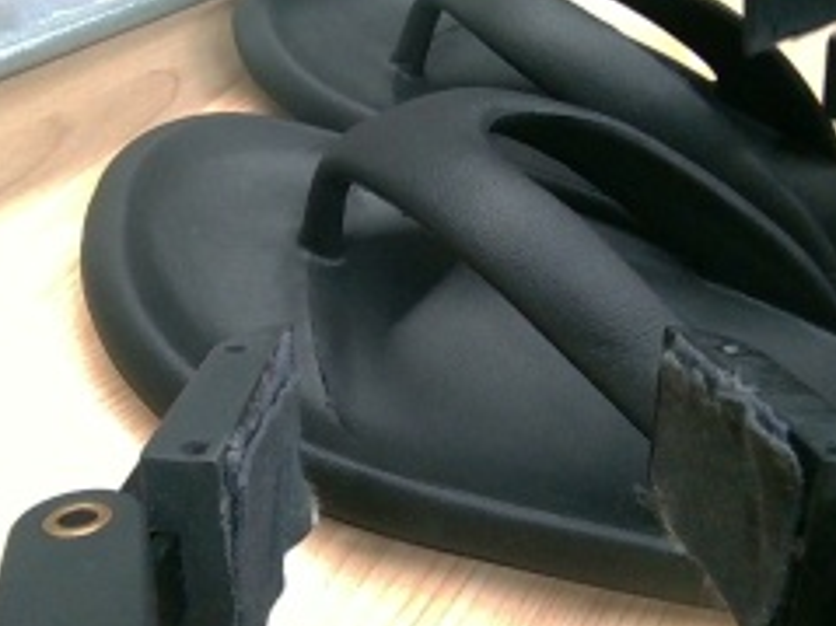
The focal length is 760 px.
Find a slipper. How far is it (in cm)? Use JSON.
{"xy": [477, 435], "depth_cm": 17.8}
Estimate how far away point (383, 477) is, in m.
0.166
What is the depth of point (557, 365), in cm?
19.4
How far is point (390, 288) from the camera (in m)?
0.199
